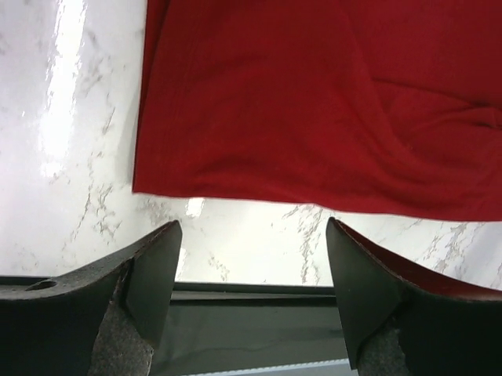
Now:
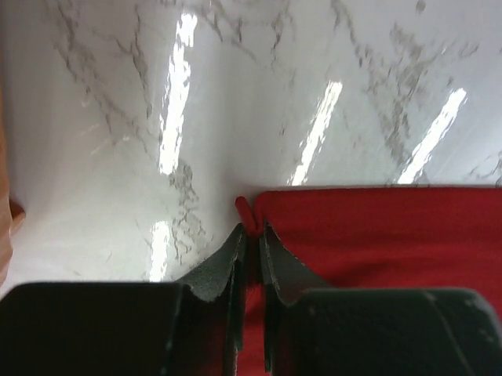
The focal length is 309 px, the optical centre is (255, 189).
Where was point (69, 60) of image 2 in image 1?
out of view
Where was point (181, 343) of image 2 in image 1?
on the gripper
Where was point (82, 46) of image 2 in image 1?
out of view
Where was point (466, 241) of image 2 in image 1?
out of view
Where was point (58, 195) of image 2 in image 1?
out of view
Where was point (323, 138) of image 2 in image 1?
out of view
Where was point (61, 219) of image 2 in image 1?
out of view
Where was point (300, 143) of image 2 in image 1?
out of view
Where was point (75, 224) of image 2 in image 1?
out of view
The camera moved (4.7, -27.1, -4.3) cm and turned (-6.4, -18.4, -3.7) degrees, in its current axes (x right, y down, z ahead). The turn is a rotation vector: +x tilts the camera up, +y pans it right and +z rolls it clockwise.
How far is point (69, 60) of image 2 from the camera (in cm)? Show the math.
Match in image 1: out of view, so can't triangulate
Depth by eye ≈ 10.7 cm
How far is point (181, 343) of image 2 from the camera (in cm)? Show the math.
Match in image 1: it moves with the camera, so can't triangulate
Depth by eye ≈ 3.2 cm
